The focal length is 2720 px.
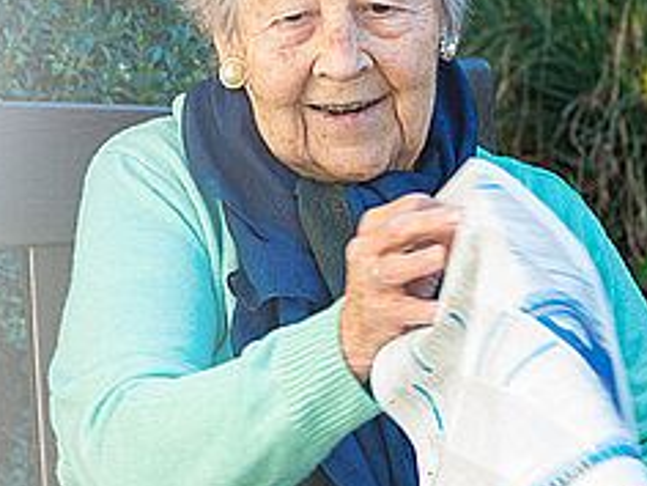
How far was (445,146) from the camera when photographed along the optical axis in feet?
7.54

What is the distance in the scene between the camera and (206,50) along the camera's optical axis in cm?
326

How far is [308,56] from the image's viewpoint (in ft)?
7.17

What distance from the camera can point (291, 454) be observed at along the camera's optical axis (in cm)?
187

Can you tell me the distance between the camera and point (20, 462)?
125 inches

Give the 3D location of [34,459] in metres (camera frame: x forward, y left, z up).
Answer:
(3.10, 0.32, -0.24)

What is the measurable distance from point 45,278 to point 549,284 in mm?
1094

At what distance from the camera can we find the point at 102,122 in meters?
2.55

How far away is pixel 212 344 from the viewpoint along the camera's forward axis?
2121mm

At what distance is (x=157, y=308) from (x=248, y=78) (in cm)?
25

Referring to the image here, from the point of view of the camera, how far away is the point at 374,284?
5.55ft

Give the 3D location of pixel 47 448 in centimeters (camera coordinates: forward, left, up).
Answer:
(281, 28, -21)

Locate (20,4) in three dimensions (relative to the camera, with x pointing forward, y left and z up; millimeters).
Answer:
(3236, 349, 278)

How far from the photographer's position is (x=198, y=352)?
2083 millimetres
